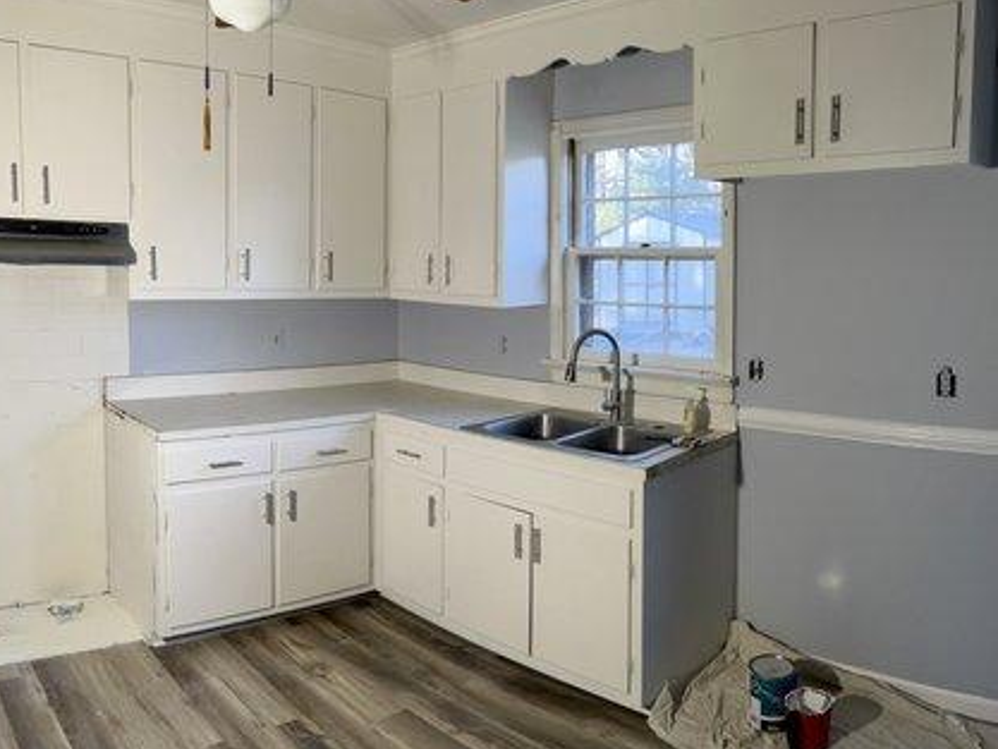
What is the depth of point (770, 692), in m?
2.959
